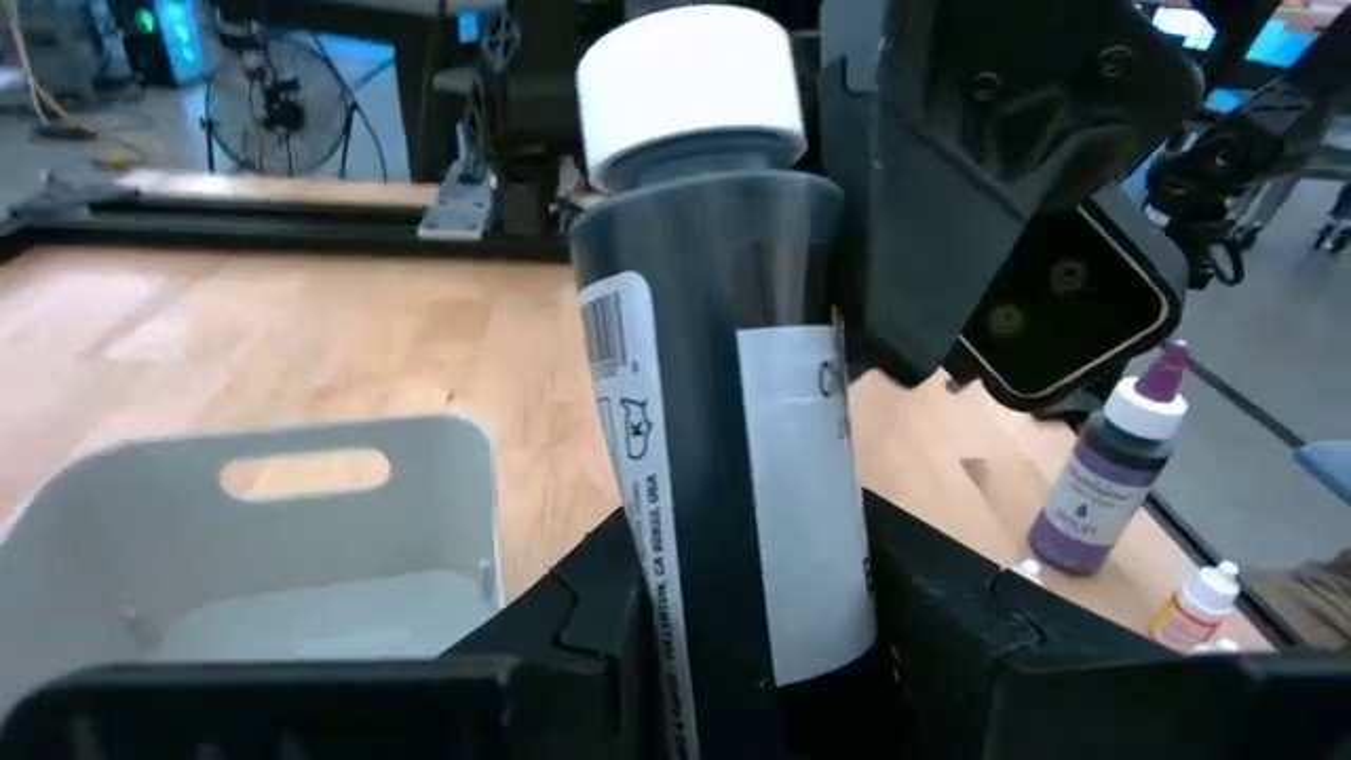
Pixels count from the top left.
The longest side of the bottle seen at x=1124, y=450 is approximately 117 millimeters.
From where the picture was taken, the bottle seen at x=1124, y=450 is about 289 millimeters away.
